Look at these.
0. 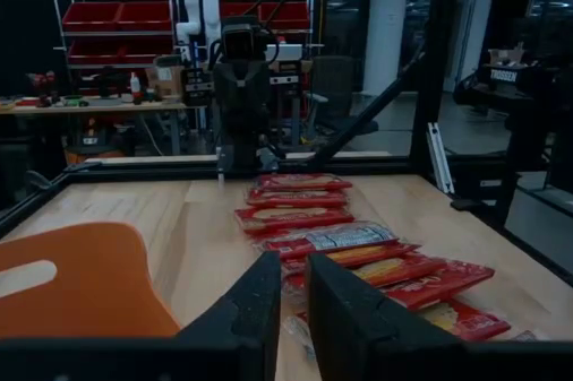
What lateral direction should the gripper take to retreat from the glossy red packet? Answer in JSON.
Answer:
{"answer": "left"}
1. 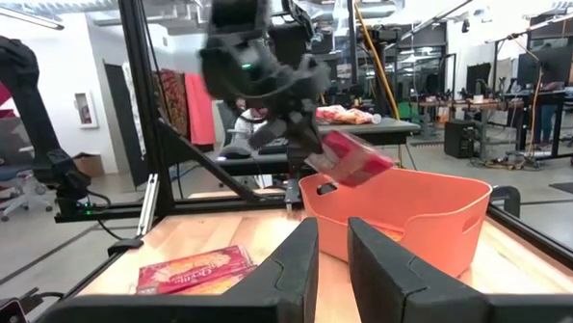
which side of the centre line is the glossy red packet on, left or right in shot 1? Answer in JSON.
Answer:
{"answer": "left"}
